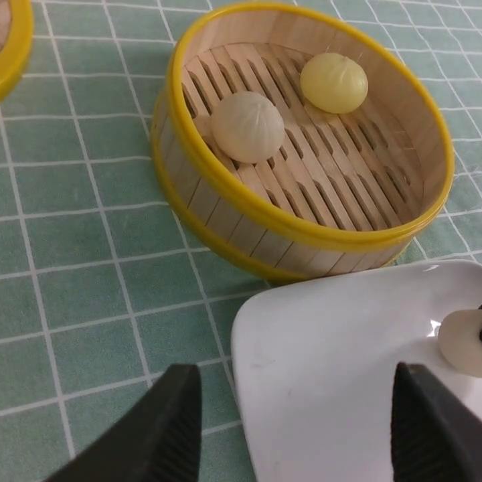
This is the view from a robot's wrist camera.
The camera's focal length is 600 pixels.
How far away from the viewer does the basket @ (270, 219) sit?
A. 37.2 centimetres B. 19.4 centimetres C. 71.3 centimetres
A. 37.2 centimetres
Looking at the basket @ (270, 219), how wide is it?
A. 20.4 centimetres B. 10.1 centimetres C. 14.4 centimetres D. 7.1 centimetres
A. 20.4 centimetres
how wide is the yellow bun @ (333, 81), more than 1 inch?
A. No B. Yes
B. Yes
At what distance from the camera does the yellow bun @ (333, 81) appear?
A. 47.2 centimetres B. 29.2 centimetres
A. 47.2 centimetres
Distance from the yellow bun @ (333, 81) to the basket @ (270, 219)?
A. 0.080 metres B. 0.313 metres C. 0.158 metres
C. 0.158 metres
